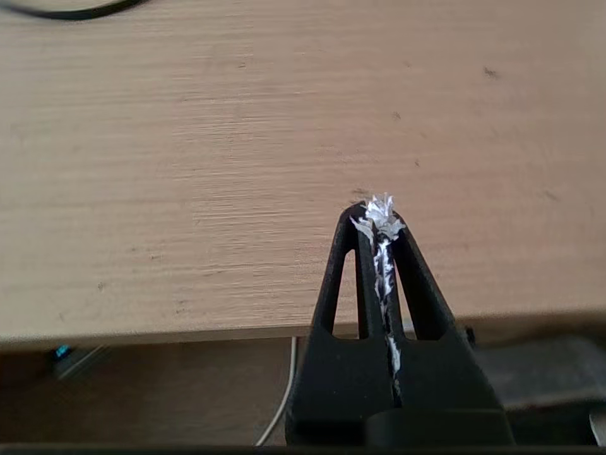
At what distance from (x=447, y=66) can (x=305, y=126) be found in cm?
10.3

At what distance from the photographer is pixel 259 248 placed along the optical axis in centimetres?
22.4

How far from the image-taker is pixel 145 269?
0.23 meters

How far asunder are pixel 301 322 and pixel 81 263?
125 millimetres

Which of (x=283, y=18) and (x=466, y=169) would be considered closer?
(x=466, y=169)

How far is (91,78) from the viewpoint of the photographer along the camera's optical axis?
281mm

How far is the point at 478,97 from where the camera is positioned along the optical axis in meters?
0.25

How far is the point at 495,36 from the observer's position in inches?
10.46

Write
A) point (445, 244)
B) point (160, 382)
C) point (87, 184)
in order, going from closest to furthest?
point (445, 244), point (87, 184), point (160, 382)

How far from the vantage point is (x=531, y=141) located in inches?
9.21

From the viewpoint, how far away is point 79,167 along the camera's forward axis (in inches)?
10.02

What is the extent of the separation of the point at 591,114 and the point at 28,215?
34.0 cm

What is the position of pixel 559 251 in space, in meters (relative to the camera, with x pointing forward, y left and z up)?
(0.209, -0.139, -0.013)

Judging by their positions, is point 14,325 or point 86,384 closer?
point 14,325

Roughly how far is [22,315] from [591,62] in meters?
0.37

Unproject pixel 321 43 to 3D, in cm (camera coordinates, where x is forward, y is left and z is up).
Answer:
(27.6, -1.3, 12.4)

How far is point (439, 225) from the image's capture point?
220mm

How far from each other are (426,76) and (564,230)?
0.13 metres

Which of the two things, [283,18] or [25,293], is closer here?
[25,293]

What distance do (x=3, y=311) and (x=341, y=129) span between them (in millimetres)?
209

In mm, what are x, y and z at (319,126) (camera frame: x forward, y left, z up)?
(251, -11, 62)

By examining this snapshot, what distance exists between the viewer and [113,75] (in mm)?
280

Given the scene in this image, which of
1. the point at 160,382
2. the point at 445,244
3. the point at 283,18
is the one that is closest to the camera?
the point at 445,244
